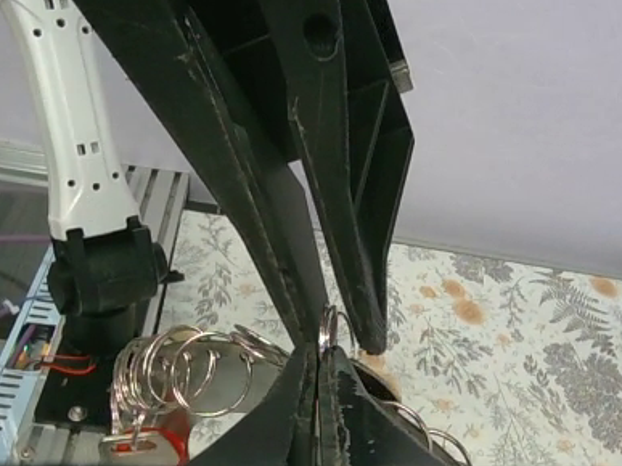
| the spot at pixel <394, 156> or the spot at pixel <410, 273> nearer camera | The spot at pixel <394, 156> |
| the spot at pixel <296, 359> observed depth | 13.4 centimeters |
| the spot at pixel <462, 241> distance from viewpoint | 92.8 centimeters |
